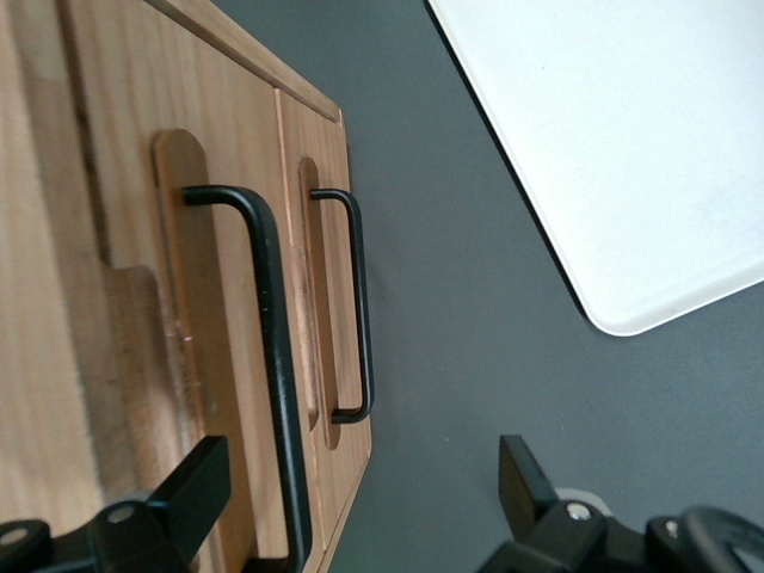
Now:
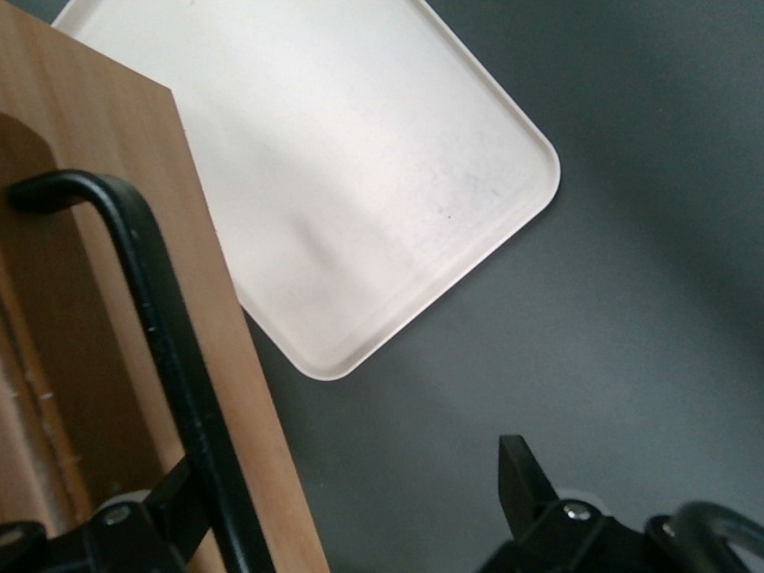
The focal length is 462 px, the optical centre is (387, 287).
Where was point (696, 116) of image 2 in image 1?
out of view
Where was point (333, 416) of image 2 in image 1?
[599, 369]
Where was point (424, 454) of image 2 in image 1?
[675, 420]
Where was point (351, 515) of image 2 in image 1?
[583, 460]
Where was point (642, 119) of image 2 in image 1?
out of view
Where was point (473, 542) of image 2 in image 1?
[692, 507]
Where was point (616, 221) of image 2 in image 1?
out of view
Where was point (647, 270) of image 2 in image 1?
out of view
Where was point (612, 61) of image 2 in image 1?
out of view
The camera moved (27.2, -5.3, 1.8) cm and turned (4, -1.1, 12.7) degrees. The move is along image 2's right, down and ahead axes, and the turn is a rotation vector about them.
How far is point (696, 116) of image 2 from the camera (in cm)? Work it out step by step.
Match in image 1: out of view, so can't triangulate
Depth by eye ≈ 32.7 cm
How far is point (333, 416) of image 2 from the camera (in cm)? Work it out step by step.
Match in image 1: (599, 369)
Lens distortion: small
With the camera's turn undone = (599, 369) rotated by (-4, 1.1, -12.7) degrees = (629, 352)
Parallax in x = 629 - 333 = 296 px
Pixels from centre = 629 - 387 = 242 px
Depth = (focal length × move right - pixels from centre × move ahead) / parallax = (462 × 27.2 - 242 × 1.8) / 296 = (12566.4 - 435.6) / 296 = 12130.8 / 296 = 41.0 cm
